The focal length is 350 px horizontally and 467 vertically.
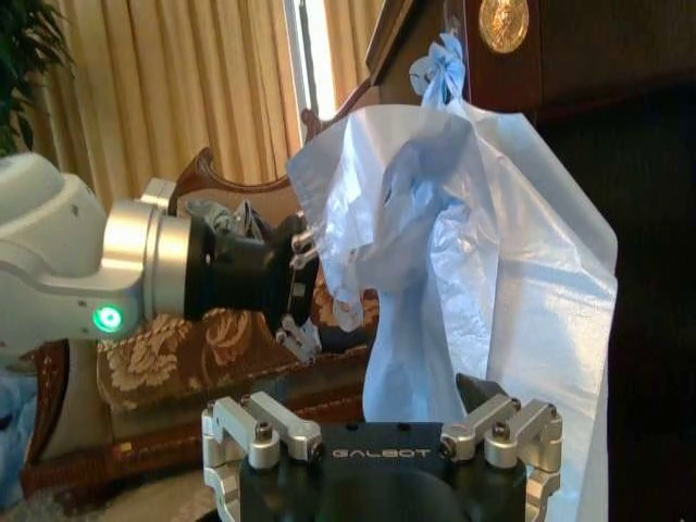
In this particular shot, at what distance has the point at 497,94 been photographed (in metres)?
0.310

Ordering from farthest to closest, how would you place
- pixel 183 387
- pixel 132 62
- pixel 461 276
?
pixel 132 62
pixel 183 387
pixel 461 276

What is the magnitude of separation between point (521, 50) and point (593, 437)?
0.790 ft

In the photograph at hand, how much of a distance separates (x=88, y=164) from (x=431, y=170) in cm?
281.0

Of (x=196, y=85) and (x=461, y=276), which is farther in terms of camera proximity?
(x=196, y=85)

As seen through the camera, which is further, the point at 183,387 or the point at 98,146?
the point at 98,146

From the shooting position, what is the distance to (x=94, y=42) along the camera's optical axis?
2.286 meters

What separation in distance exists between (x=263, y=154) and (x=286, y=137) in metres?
0.185

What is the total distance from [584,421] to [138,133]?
2.798m

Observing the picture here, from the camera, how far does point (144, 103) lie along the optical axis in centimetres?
236.0

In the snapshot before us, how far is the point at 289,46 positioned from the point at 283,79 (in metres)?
0.171

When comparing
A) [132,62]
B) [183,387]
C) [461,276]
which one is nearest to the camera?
[461,276]

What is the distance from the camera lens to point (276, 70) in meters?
2.342

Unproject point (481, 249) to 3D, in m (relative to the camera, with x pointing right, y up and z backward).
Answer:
(0.097, 0.011, -0.264)

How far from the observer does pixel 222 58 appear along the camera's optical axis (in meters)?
2.325

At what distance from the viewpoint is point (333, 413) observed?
1111 millimetres

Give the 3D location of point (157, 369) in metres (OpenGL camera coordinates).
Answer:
(-0.548, -0.211, -0.986)

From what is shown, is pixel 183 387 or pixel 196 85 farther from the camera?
pixel 196 85

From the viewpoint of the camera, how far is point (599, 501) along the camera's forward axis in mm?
216

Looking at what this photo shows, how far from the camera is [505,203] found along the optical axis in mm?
271

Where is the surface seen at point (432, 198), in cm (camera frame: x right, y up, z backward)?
(6.4, 4.2, -28.2)

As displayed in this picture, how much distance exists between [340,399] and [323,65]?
1947 millimetres

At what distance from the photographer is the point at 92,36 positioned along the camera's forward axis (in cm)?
228.1
